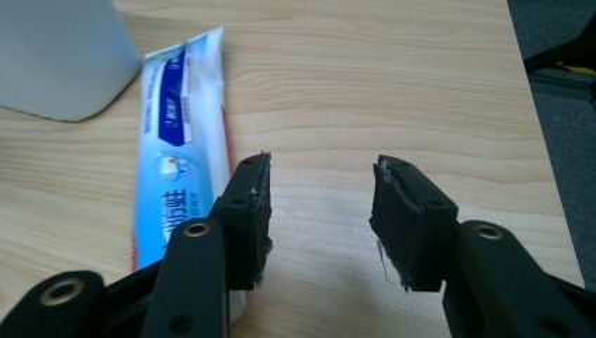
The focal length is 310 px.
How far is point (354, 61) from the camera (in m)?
0.20
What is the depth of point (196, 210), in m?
0.11
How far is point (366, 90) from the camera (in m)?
0.19
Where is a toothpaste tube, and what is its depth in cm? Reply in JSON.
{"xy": [183, 172], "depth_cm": 12.1}
